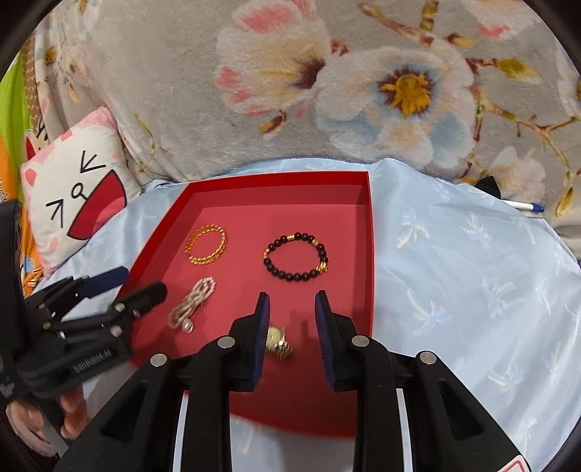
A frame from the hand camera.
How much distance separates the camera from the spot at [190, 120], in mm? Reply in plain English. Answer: I'd say 328 mm.
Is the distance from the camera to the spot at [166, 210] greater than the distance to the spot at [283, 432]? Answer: yes
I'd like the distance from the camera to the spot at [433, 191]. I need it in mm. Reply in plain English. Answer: Maybe 253 mm.
